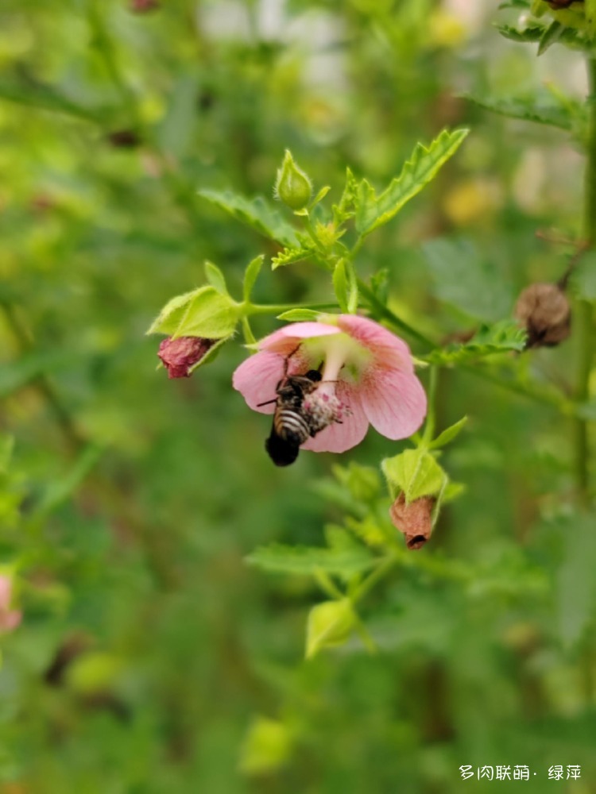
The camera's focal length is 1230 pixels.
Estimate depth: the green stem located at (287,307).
Approximately 0.16 meters.

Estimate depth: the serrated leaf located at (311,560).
Approximately 0.19 meters.

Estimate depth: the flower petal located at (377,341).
Approximately 0.16 meters.

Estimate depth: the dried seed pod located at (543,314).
Approximately 0.18 meters.

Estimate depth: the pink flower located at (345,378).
Approximately 0.17 meters.

